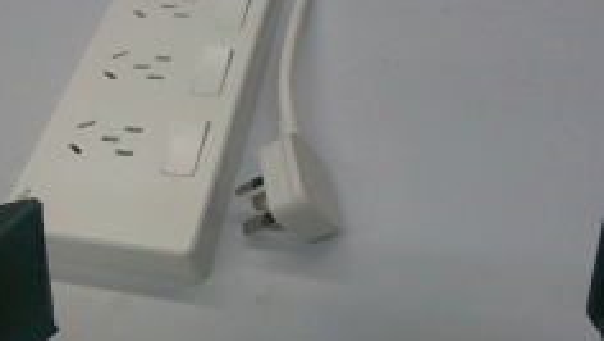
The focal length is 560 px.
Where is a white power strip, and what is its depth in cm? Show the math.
Pixel: (147, 93)
Opposite edges: (77, 66), (252, 114)
Span in the image = √((252 − 77)² + (114 − 66)²) = 181 px
Actual span ≈ 9.0 cm
Depth = focal length × actual span / span in the image = 560 × 9.0 / 181 = 27.8 cm
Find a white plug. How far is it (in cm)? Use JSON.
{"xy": [295, 203], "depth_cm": 20.4}
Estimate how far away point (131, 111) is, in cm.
25.0
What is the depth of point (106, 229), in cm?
21.7
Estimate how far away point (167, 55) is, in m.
0.27
